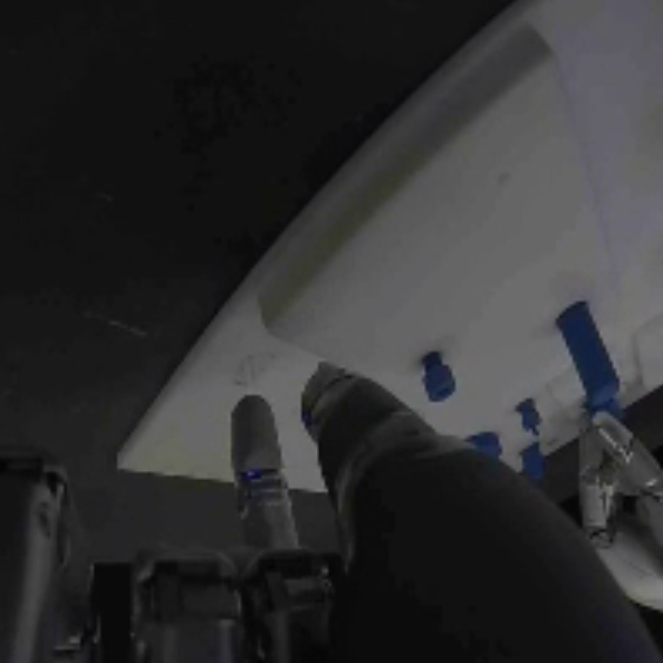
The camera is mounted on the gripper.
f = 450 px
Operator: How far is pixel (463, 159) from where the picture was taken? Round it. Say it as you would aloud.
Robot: Twelve centimetres.
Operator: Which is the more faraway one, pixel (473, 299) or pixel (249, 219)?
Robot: Pixel (473, 299).
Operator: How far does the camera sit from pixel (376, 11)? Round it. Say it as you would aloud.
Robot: Eleven centimetres.
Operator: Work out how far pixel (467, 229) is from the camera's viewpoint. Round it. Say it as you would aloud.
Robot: Fourteen centimetres.
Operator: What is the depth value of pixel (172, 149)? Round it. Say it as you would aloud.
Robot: Twelve centimetres.
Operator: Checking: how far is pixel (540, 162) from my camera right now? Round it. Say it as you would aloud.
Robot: Thirteen centimetres.
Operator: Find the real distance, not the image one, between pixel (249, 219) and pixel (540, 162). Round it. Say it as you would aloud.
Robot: Nine centimetres.
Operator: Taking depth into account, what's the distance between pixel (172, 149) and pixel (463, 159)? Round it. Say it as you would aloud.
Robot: Eight centimetres.
